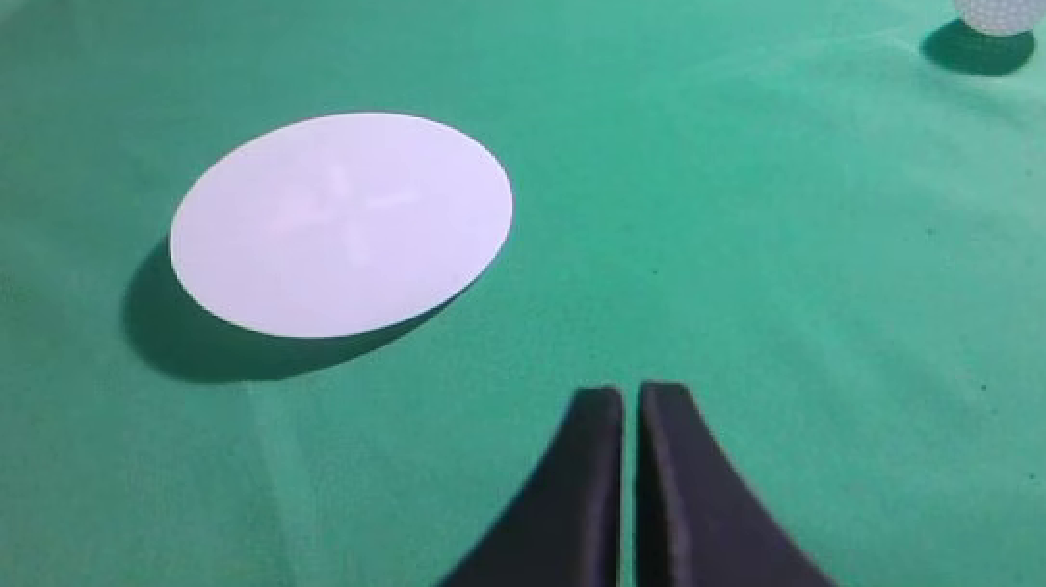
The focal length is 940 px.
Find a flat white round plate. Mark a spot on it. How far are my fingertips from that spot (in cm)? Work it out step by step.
Where the fingertips would meet: at (634, 456), depth ≈ 12.0 cm
Flat white round plate: at (341, 222), depth ≈ 34.3 cm
Forward = object depth - fingertip depth = 34.3 - 12.0 = 22.3 cm
Right of the fingertips ≈ -10.2 cm
Down from the fingertips ≈ -2.6 cm
Distance = sqrt(forward^2 + right^2 + down^2) = sqrt(22.3^2 + (-10.2)^2 + (-2.6)^2) = 24.7 cm
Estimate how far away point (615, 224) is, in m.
0.336
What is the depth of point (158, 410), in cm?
29.6
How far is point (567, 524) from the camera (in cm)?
8.4
